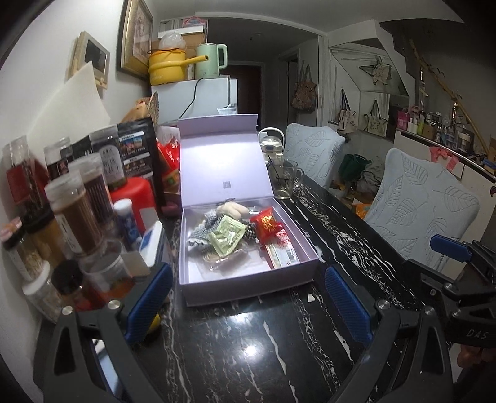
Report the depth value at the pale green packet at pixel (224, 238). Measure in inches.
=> 13.4 in.
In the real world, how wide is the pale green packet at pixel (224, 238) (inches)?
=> 2.8 in.
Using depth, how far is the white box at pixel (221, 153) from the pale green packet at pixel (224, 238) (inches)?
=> 9.9 in.
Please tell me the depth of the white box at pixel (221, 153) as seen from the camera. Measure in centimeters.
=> 48.9 cm.
